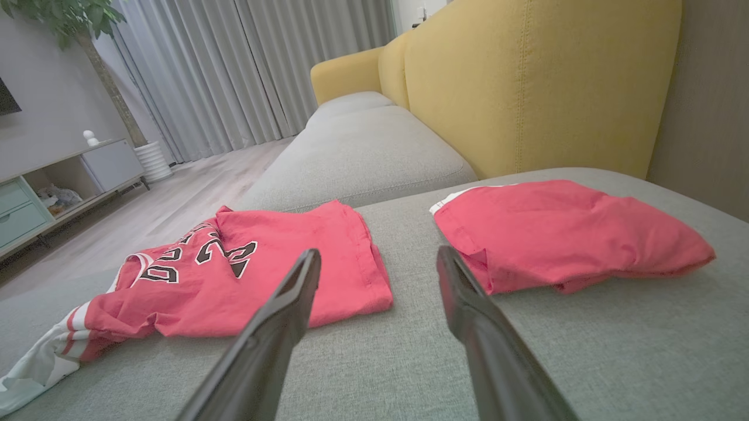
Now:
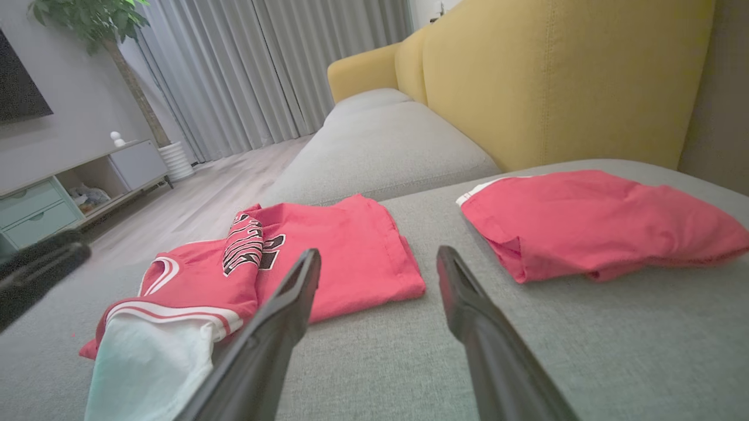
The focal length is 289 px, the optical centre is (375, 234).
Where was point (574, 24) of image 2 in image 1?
[548, 35]
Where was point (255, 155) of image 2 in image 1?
[236, 156]
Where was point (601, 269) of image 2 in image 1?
[565, 281]
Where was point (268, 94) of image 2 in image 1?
[250, 94]
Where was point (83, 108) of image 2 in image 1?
[55, 105]
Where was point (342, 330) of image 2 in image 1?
[308, 345]
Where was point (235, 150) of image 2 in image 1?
[215, 151]
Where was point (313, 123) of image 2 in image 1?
[296, 125]
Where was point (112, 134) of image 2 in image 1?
[85, 133]
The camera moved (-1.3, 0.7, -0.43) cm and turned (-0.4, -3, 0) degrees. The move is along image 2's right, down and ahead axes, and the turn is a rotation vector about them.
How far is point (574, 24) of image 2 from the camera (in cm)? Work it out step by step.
Match in image 1: (548, 35)
Lens distortion: too large to triangulate
Depth by eye: about 42.5 cm
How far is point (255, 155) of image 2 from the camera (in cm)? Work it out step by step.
Match in image 1: (236, 156)
Lens distortion: small
Corrected for the turn = (236, 156) rotated by (0.4, 3, 0) degrees = (254, 156)
Disparity in x = 254 - 255 = -1 px, too small to triangulate
Depth by eye: about 309.9 cm
